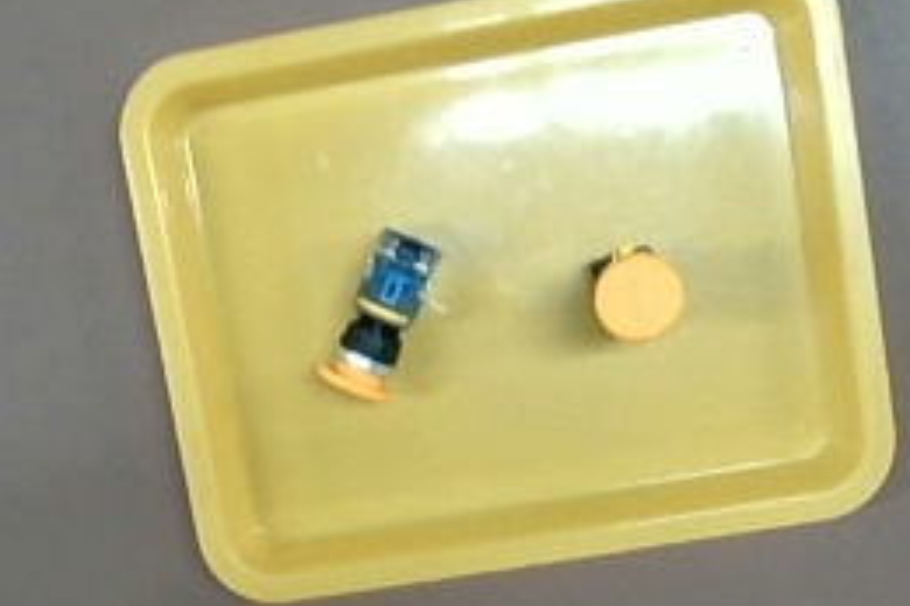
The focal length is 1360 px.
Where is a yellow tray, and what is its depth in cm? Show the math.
Pixel: (659, 106)
Opposite edges: (162, 341), (866, 219)
Size in the image = √((866 − 162)² + (341 − 219)²) = 714 px
True size ≈ 33.1 cm
Distance from the camera = focal length × true size / size in the image = 1360 × 33.1 / 714 = 63.0 cm
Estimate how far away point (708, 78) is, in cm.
63.4
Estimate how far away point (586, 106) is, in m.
0.64
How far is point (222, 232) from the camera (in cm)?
66.4
